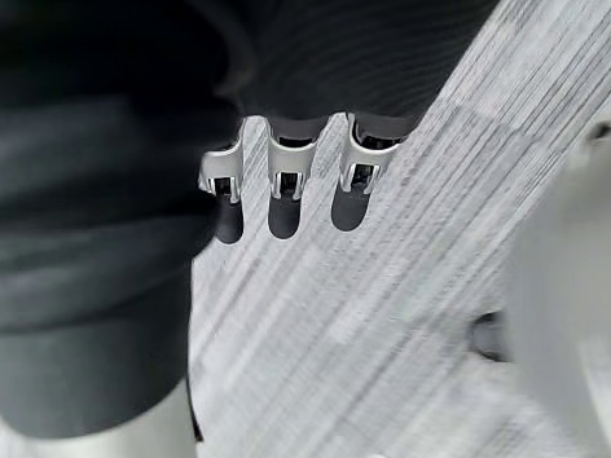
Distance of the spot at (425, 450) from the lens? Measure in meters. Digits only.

0.551

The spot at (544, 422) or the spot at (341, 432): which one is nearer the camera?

spot at (544, 422)

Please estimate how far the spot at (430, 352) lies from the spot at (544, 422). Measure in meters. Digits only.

0.150

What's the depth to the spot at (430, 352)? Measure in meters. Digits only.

0.558

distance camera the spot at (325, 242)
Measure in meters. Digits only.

0.621

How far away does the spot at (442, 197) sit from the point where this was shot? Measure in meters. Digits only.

0.568

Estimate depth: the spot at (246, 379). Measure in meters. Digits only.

0.656

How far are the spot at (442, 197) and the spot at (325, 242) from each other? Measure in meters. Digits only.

0.174

